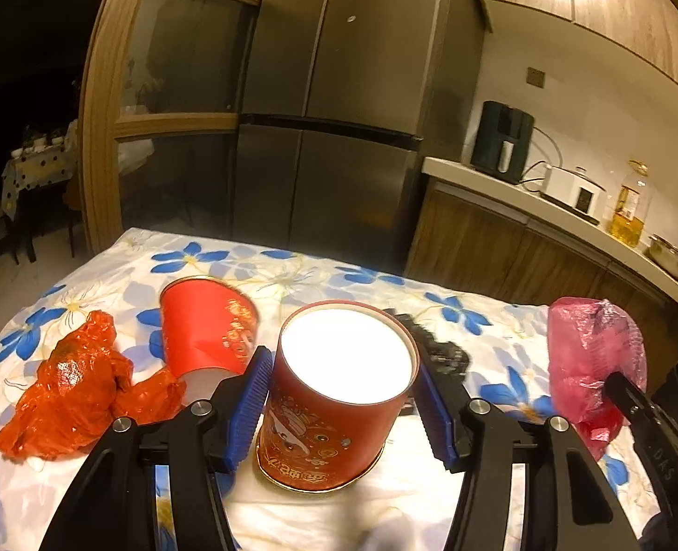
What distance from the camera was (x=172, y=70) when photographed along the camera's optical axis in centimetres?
71.0

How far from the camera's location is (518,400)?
0.213 metres

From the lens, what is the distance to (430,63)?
0.556 metres

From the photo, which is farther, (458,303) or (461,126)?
(461,126)

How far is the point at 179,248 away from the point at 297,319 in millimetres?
325

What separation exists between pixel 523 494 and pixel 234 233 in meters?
1.230

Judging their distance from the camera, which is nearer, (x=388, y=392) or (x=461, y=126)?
(x=388, y=392)

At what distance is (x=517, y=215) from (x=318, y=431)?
0.806 m

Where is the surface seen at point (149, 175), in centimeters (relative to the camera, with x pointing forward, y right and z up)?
(83.7, -69.0, 36.9)

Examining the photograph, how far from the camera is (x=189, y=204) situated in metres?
1.060

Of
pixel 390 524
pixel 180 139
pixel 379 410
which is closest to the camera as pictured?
pixel 379 410

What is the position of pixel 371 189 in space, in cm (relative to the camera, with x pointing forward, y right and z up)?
(76.2, 9.0, 23.5)

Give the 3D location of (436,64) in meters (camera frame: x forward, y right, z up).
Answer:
(0.579, 0.255, 0.559)

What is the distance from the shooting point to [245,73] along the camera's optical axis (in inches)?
34.51

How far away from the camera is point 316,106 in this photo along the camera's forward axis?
0.756 meters

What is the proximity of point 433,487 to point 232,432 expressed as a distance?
5.94 inches

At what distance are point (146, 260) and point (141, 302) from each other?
0.099 m

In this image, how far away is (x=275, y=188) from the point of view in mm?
950

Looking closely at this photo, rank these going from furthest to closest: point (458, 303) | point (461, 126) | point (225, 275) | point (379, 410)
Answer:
point (461, 126) → point (458, 303) → point (225, 275) → point (379, 410)

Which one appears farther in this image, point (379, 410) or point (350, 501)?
point (350, 501)

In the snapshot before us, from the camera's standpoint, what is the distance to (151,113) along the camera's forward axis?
28.88 inches

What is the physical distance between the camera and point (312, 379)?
3.29 inches

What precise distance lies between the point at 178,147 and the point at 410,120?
2.720 ft
